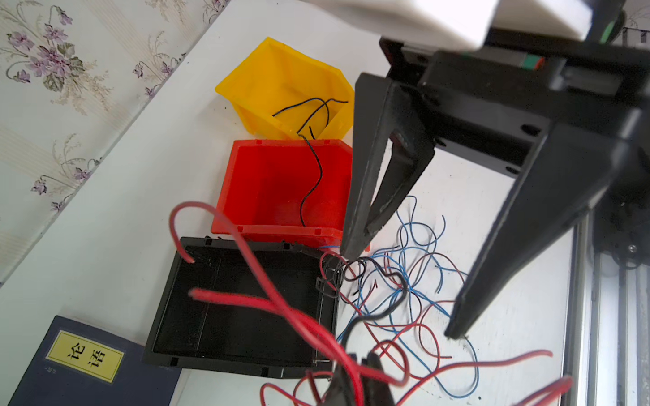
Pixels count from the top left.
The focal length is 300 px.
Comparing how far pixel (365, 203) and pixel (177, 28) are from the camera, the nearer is pixel (365, 203).
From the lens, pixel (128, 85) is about 55.4 centimetres away.
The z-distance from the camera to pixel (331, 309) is 34.6 centimetres.
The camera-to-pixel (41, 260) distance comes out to 47.3 centimetres.
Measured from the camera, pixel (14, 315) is 44.4 centimetres away.
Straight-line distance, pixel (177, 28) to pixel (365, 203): 64.2 centimetres.
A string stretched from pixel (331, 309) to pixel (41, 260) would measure 41.8 centimetres.
